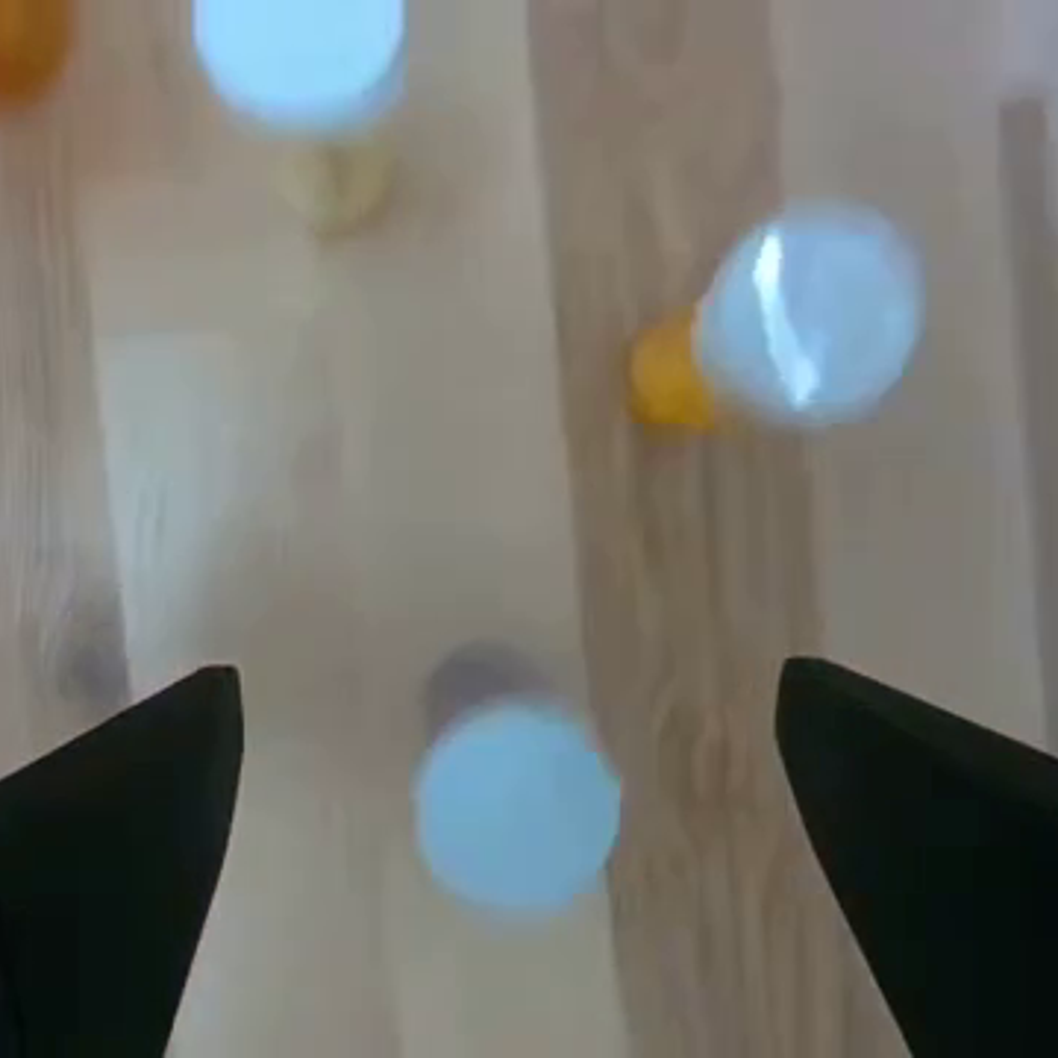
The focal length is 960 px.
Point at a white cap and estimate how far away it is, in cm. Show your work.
Pixel: (301, 57)
Endpoints: (204, 67), (398, 67)
Span in the image = 398 - 204 = 194 px
Actual span ≈ 2.5 cm
Distance = focal length · actual span / span in the image = 960 · 2.5 / 194 = 12.4 cm
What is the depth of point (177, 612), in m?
0.18
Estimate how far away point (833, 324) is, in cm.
12.3
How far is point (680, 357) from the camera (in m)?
0.16
